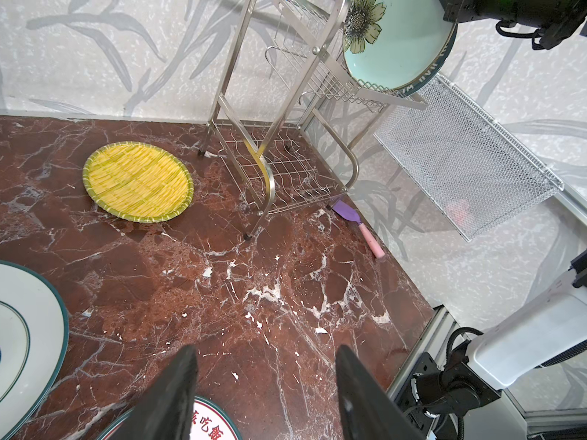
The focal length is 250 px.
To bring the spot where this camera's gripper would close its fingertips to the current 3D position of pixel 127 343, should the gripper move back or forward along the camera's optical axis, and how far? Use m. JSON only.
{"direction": "forward", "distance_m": 0.214}

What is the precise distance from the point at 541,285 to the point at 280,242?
2.032 ft

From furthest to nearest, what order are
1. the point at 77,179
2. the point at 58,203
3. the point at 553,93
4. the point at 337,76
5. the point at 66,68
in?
the point at 553,93
the point at 66,68
the point at 77,179
the point at 58,203
the point at 337,76

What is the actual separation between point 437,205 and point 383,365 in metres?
0.371

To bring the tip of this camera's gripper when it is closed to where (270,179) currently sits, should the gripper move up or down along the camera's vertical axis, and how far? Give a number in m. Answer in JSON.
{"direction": "up", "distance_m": 0.116}

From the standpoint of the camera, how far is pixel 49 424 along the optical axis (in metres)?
0.235

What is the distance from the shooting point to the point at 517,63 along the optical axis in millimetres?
594

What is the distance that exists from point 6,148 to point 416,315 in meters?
0.909

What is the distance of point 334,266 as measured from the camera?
2.018ft

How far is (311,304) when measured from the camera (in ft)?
1.680

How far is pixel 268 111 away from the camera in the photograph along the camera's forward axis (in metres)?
0.817

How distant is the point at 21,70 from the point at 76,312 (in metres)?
0.399

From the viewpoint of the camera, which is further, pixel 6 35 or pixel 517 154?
pixel 517 154

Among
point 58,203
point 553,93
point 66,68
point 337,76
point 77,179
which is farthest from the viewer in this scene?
point 553,93

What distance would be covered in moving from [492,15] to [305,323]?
520 millimetres

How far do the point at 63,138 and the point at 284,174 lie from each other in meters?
0.495

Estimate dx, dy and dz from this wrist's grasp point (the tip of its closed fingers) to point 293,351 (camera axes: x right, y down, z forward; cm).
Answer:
(0.7, 16.5, 34.0)

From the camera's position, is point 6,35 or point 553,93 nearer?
point 6,35

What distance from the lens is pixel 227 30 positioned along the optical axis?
53.9cm

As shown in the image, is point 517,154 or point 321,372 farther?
point 517,154

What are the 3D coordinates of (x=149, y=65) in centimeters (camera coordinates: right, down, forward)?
(-30.4, -30.3, 49.0)

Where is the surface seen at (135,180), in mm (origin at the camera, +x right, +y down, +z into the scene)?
(-294, -69, 432)

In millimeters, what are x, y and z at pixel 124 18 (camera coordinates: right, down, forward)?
(-301, -336, 410)

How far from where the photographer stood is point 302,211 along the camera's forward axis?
0.665 metres

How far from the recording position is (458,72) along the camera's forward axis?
0.659 meters

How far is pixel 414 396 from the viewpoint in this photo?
501 mm

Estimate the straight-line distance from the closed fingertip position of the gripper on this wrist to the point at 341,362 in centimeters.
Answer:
2.7
